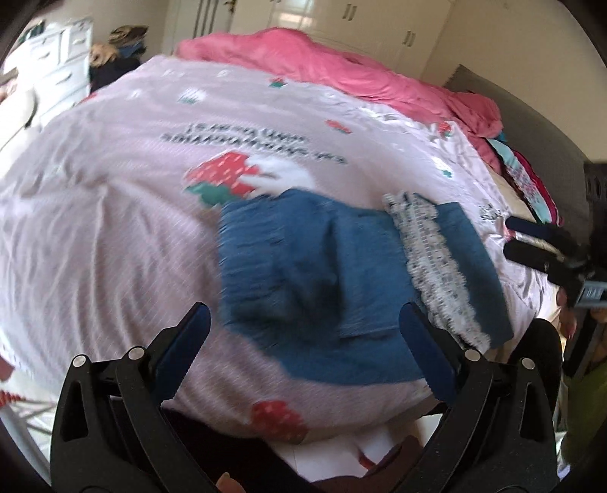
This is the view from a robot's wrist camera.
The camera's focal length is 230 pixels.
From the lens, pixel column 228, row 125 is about 30.6 cm away.
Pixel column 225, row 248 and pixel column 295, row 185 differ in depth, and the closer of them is pixel column 225, row 248.
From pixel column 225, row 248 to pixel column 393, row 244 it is 15.7 cm.
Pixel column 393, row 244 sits 21.6 cm from the camera.
